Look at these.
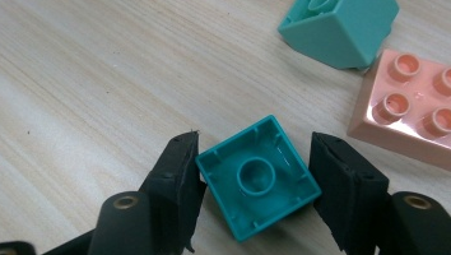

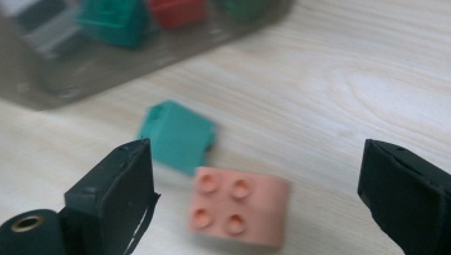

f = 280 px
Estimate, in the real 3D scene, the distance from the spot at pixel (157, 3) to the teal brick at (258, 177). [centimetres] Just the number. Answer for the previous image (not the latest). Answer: 11.1
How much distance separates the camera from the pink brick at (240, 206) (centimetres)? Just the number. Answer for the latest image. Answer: 12.9
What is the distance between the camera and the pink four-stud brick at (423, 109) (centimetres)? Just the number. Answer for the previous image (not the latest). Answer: 9.5
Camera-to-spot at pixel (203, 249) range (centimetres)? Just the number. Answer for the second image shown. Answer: 14.4
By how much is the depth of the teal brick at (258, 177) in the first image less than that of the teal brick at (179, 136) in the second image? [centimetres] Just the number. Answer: 5.2
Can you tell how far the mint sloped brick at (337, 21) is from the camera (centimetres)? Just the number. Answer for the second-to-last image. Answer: 10.1
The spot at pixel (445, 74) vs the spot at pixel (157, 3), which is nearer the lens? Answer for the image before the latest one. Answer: spot at pixel (445, 74)
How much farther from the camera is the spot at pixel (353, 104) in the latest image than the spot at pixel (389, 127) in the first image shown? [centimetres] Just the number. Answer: 6.6
